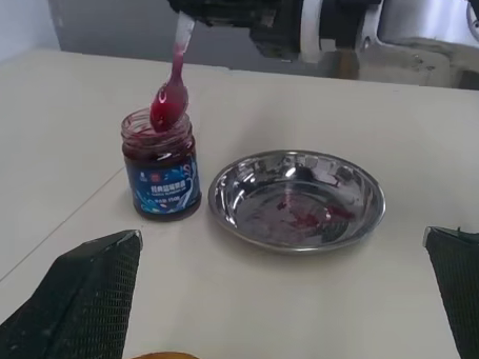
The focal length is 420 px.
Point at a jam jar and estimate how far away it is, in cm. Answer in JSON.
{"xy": [160, 159], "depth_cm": 30.3}
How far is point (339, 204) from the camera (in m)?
0.350
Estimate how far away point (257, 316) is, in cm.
26.1
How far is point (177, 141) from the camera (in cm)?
30.4
